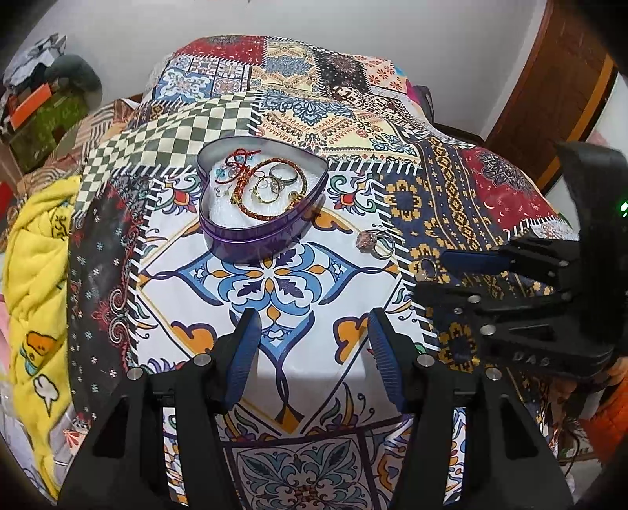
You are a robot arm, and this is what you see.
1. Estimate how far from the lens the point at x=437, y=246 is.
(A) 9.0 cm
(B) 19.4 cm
(B)
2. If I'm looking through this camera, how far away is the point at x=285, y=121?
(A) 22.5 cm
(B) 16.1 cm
(A)
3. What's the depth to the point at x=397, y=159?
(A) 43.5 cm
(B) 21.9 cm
(B)
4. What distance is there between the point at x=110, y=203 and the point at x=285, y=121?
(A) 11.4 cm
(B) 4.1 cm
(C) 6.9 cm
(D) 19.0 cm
(D)
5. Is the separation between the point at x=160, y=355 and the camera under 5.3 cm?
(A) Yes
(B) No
(B)
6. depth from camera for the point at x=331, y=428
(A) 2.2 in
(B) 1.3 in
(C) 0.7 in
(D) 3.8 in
(D)
